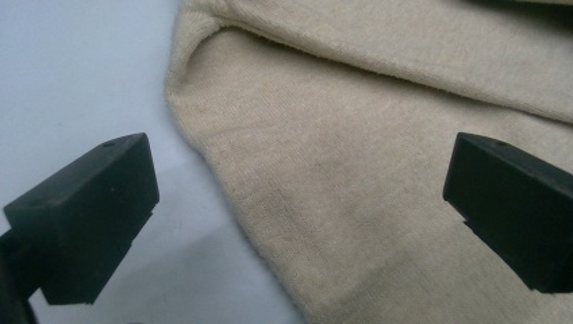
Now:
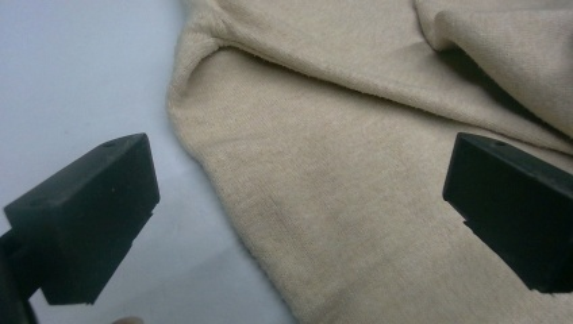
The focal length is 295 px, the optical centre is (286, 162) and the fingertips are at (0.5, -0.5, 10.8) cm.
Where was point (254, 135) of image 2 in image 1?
[260, 123]
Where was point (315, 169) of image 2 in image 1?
[327, 159]
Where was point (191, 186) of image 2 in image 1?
[192, 180]
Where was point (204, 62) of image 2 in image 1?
[204, 44]
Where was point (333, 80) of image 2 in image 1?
[345, 60]
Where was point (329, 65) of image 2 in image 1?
[340, 44]
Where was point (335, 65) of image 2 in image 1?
[348, 43]
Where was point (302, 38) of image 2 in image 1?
[310, 15]
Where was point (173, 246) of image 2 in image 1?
[174, 245]
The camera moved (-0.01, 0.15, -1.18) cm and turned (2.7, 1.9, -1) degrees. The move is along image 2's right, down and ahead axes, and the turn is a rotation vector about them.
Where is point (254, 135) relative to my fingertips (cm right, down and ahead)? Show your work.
Match in image 1: (260, 123)
Lens distortion: small
Without the rotation = (260, 123) rotated by (-2.7, -1.9, 1) degrees = (251, 136)
Disparity in x = 251 − 254 = -3 px, too small to triangulate
Estimated depth ≈ 14.5 cm
Right of the camera = (x − centre x) × depth ÷ focal length = (254 − 286) × 14.5 ÷ 295 = -1.6 cm
Down from the camera = (y − centre y) × depth ÷ focal length = (135 − 162) × 14.5 ÷ 295 = -1.3 cm
Offset = (right, down, depth) − fingertips = (-1.6, -1.3, 14.5) − (0.5, -0.5, 10.8) = (-2.1, -0.8, 3.7) cm
Would the fingertips close on that exact spot? no
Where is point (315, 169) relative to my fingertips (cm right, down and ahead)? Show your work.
Match in image 1: (327, 159)
Lens distortion: small
Without the rotation = (327, 159) rotated by (-2.7, -1.9, 1) degrees = (317, 174)
Disparity in y = 174 − 169 = 5 px, too small to triangulate
Estimated depth ≈ 13.7 cm
Right of the camera = (x − centre x) × depth ÷ focal length = (315 − 286) × 13.7 ÷ 295 = 1.3 cm
Down from the camera = (y − centre y) × depth ÷ focal length = (169 − 162) × 13.7 ÷ 295 = 0.3 cm
Offset = (right, down, depth) − fingertips = (1.3, 0.3, 13.7) − (0.5, -0.5, 10.8) = (0.8, 0.8, 2.9) cm
Would the fingertips close on that exact spot? no
